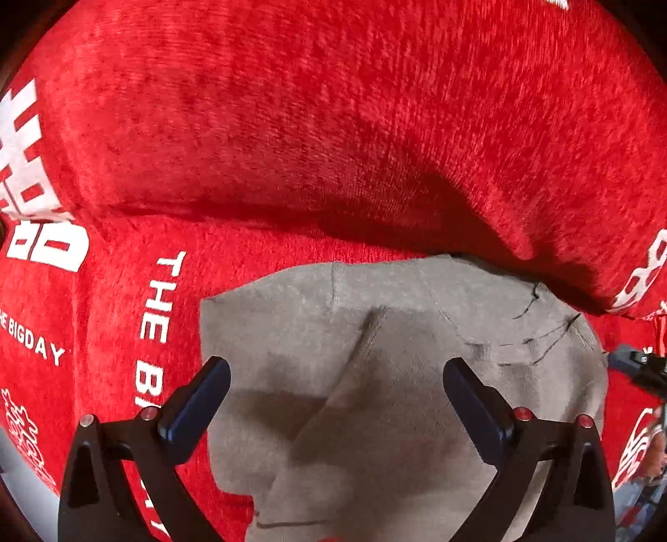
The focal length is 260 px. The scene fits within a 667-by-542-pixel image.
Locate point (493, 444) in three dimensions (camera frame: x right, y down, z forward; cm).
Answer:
(5.4, 5.4, 6.1)

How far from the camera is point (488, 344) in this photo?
23.7cm

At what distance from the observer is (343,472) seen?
0.191m

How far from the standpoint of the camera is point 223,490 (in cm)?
17.3

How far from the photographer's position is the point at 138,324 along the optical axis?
21.0cm

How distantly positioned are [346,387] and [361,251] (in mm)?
128

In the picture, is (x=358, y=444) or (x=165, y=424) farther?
(x=358, y=444)

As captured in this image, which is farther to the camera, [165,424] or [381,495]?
[381,495]

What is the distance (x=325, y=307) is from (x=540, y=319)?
10.88 inches

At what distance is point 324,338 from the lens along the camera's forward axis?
0.222 m

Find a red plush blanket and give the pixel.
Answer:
(334, 146)

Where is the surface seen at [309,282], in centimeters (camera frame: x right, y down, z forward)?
(-2.2, -0.1, 23.3)

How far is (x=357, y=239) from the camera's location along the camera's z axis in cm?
24.6

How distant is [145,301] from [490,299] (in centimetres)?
37.6

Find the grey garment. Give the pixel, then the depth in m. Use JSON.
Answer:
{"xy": [375, 375], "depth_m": 0.218}

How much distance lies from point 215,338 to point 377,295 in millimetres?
155

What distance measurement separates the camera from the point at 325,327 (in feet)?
0.738

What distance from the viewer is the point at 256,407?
7.92 inches
